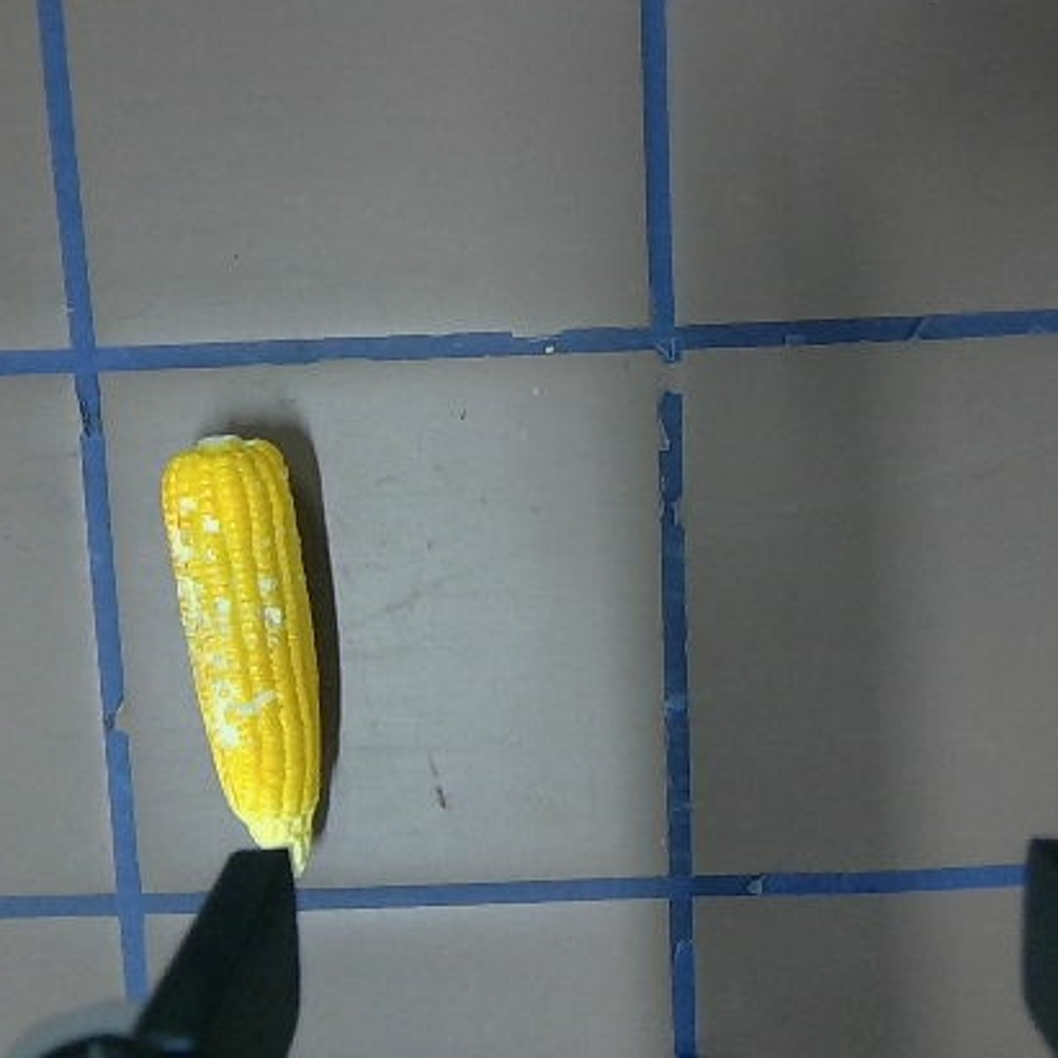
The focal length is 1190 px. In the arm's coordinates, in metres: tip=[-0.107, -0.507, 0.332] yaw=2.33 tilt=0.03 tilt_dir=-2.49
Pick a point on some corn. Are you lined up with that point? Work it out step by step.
Corn: at (240, 649)
Going straight down, the gripper lands at: (591, 516)
Error right in the image ≈ -0.137 m
Error up in the image ≈ -0.044 m
Image right, in the arm's axes = (cos(yaw), sin(yaw)) = (cos(2.33), sin(2.33)) = (-0.688, 0.725)
Image up, in the arm's axes = (-sin(yaw), cos(yaw)) = (-0.725, -0.688)
Move = error right × image right + error up × image up = -0.137 × (-0.688, 0.725) + (-0.044) × (-0.725, -0.688) = (0.126, -0.069) m
New position = tip + move = (-0.107, -0.507) + (0.126, -0.069) = (0.019, -0.576) m
Length of the move = √(0.126² + (-0.069)²) = 0.144 m
Lined up (within 0.02 m)? 0.144 ≥ 0.02, so no
